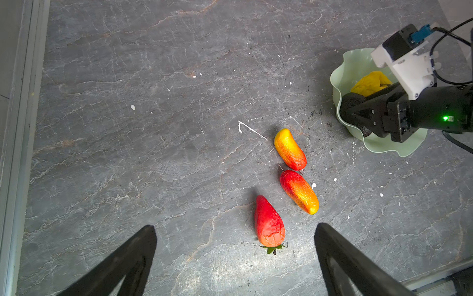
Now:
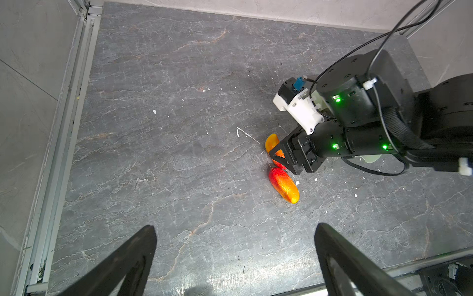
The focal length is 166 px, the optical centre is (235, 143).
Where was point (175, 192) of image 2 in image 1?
[166, 209]
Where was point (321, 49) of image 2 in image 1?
[337, 16]
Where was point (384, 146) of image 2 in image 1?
moved
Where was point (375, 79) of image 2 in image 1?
out of view
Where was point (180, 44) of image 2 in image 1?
[160, 16]
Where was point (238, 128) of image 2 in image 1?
[240, 122]
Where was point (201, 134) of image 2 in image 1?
[194, 133]
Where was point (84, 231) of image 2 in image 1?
[53, 267]
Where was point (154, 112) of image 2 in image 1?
[133, 107]
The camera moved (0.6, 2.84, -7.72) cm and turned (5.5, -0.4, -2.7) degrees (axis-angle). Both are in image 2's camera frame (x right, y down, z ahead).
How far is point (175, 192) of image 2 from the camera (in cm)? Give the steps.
In image 1: (166, 209)
Lens distortion: small
Without the rotation = (166, 209) rotated by (-5.5, 0.4, 2.7) degrees = (161, 224)
Shift in y = 224 - 192 = 32 px
Pixels from centre = 224 - 143 = 81 px
Depth = (focal length * move down - pixels from centre * move ahead) / shift = (166 * 2.84 - 81 * (-7.72)) / 32 = (471.44 - (-625.32)) / 32 = 1096.76 / 32 = 34.3 cm
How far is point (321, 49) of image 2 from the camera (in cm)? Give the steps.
In image 1: (337, 16)
Lens distortion: small, but non-square pixels can throw off triangulation
Depth: about 54.7 cm
